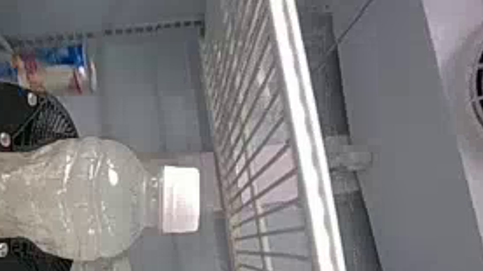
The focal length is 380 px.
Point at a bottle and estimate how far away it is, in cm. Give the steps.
Position in the image: (72, 196)
Edges: (41, 149), (41, 247)
Apparent size = 247 - 149 = 98 px
Actual size ≈ 3.8 cm
Depth = focal length · actual size / apparent size = 380 · 3.8 / 98 = 14.7 cm
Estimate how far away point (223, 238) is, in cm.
54.2
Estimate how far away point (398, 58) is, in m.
0.425
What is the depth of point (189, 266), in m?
0.536
